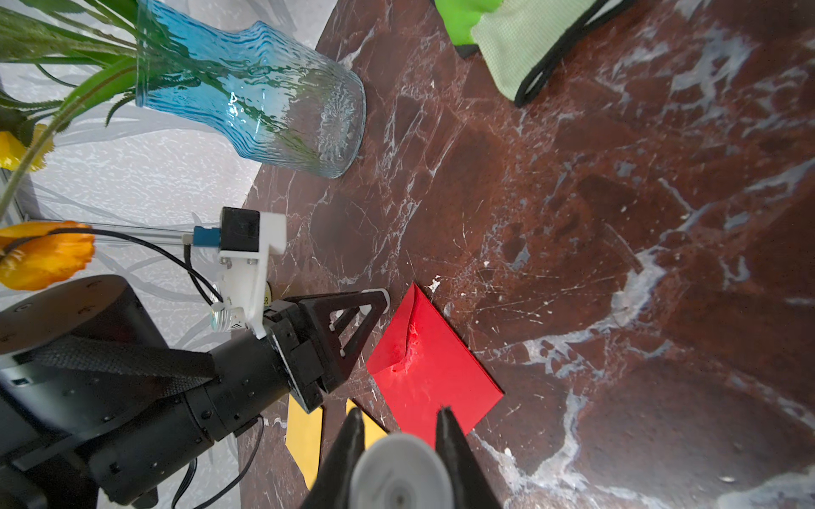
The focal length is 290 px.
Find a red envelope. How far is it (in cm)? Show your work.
Position in the image: (425, 372)
Edge pixels: (386, 329), (469, 432)
Size in the image = √((469 - 386)² + (432 - 329)²) = 132 px
Real size ≈ 10.8 cm
Depth = focal length · real size / size in the image = 290 · 10.8 / 132 = 23.7 cm
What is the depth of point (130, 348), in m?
0.150
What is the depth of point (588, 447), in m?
0.158
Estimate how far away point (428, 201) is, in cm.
25.5
